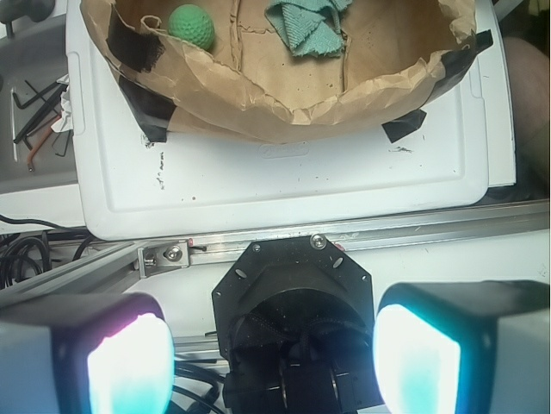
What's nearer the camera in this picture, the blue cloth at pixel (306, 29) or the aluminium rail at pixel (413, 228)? The blue cloth.
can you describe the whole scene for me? a paper bag with its top open sits on a white plastic surface, held with black tape, and there's a ball and a bit of cloth inside. below it are a metal rail and a black mount, with two glowing gripper parts on either side. some tools lie in a grey tray on the left, with dark cables below them.
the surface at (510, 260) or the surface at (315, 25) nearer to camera The surface at (315, 25).
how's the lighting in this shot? it's bright overall, with the glowing parts near the bottom corners blown out to white and cyan.
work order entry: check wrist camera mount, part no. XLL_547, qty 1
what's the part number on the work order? the part number is XLL_547.
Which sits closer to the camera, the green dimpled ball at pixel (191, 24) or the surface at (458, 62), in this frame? The surface at (458, 62).
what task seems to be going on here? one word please sorting
